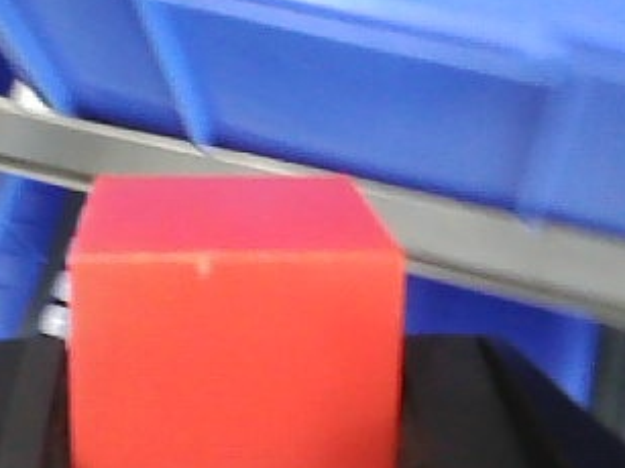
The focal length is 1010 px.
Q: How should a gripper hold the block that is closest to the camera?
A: Grip it squarely on two opposite flat sides with gentle, even pressure.
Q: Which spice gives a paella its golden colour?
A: Saffron
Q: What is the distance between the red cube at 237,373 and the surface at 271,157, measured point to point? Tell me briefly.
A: Straight line: 33 centimeters.
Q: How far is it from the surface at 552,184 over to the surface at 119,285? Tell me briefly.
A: Straight line: 31 centimeters.
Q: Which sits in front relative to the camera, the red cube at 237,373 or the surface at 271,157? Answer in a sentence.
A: The red cube at 237,373 is in front.
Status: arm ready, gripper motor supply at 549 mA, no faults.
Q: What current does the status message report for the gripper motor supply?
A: The gripper motor supply is reported at 549 mA.
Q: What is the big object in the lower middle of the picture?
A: A red block
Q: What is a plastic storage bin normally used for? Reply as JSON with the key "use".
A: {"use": "holding and organising items"}
